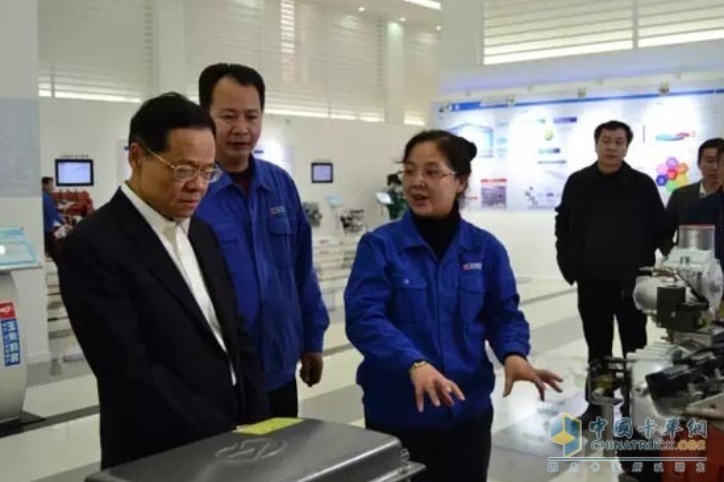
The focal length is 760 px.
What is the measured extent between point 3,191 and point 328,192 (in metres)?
8.04

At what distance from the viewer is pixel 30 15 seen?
590 centimetres

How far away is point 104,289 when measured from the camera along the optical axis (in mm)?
1464

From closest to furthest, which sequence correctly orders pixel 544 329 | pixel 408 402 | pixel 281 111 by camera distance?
pixel 408 402, pixel 544 329, pixel 281 111

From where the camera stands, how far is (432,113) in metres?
10.4

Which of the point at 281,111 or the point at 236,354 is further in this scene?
the point at 281,111

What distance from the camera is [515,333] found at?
2.00 m

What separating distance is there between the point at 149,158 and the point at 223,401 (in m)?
0.53

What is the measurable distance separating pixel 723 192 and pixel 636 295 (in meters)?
1.71

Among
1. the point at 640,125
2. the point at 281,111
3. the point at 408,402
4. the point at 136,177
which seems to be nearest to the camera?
the point at 136,177

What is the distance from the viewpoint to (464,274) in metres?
1.99

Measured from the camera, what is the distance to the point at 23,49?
19.1 feet

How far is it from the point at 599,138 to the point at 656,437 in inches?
95.3

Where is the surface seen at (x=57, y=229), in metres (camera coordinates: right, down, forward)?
(-3.29, -0.12, 8.25)

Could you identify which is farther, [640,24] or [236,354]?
[640,24]

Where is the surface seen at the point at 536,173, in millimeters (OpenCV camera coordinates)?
(2245, -873, 9845)

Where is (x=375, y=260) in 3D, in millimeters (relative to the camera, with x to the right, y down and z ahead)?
(36, 49, 1966)

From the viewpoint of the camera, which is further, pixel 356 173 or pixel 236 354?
pixel 356 173

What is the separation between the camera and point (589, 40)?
850 cm

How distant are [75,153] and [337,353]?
512cm

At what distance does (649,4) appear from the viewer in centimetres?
799

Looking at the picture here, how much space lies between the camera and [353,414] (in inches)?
184

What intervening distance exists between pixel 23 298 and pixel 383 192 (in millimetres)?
8711
